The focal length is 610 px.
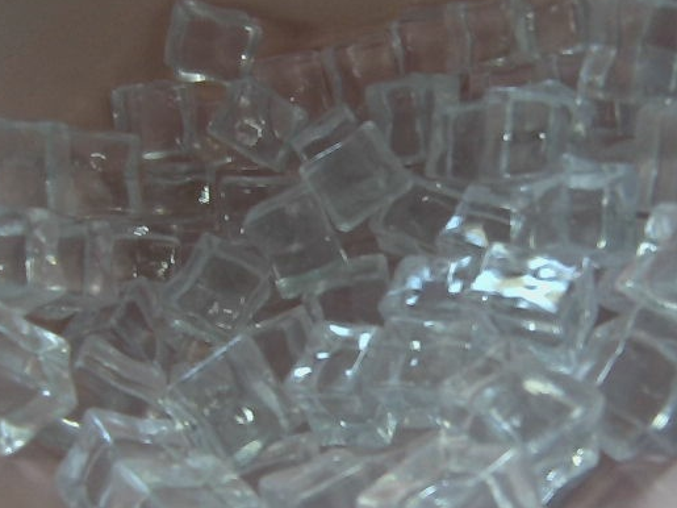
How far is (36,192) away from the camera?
0.604 feet

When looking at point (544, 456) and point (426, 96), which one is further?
point (426, 96)

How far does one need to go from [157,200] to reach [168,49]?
4.9 centimetres

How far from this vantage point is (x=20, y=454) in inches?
5.75

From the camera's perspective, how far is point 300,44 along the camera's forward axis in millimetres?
206

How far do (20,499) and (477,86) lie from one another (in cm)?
16.6

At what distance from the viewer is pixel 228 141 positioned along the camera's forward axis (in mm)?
203

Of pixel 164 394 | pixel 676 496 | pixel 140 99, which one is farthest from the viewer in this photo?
pixel 140 99

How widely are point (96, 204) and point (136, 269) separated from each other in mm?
23

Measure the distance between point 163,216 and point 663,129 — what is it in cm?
14.7

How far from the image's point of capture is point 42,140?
0.606ft

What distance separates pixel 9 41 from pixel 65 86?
0.060ft

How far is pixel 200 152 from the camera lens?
20.3cm

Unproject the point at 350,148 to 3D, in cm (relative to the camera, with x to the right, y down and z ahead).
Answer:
(0.4, -3.3, 19.2)

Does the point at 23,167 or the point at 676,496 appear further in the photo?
the point at 23,167

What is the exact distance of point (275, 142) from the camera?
0.202 m

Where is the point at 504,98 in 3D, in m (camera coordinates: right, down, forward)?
(0.048, -0.045, 0.179)

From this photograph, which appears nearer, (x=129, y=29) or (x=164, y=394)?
(x=164, y=394)

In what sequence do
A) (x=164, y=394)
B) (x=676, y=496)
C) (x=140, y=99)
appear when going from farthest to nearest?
1. (x=140, y=99)
2. (x=164, y=394)
3. (x=676, y=496)

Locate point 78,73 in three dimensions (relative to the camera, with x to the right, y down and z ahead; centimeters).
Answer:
(-8.1, -5.6, 19.6)

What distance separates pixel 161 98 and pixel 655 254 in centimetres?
15.2

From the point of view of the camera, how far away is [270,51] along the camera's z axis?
206 millimetres

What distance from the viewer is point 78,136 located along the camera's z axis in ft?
0.620
